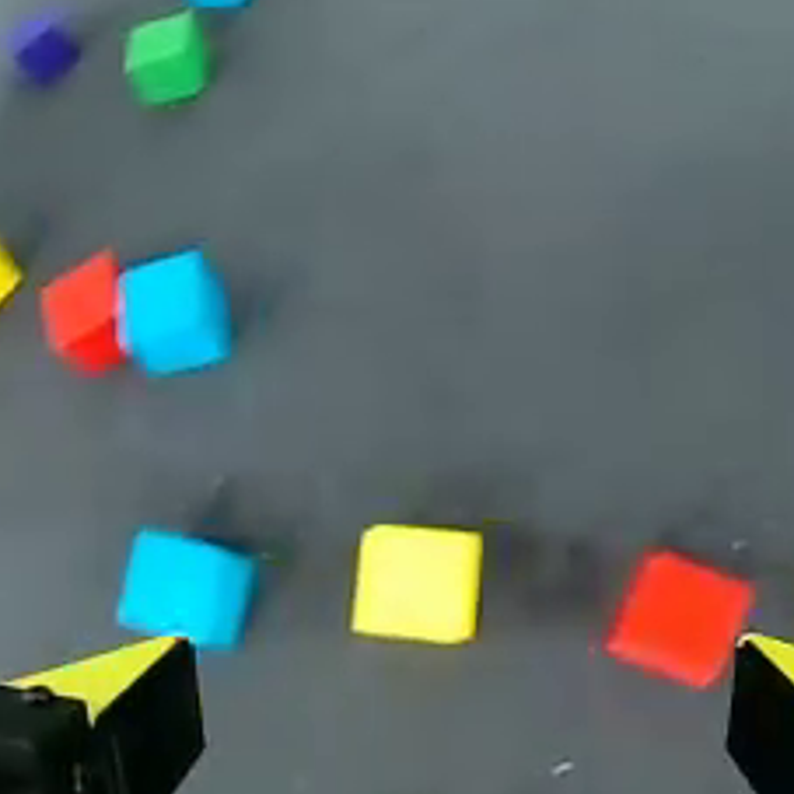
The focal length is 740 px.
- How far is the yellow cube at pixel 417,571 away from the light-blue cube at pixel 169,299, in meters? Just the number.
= 0.126
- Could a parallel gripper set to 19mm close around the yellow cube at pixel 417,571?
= nope
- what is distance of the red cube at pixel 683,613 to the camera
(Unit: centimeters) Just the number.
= 19.2
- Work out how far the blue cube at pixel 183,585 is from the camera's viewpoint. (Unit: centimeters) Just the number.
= 19.8
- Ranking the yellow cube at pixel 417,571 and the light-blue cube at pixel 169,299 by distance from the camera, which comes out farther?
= light-blue cube
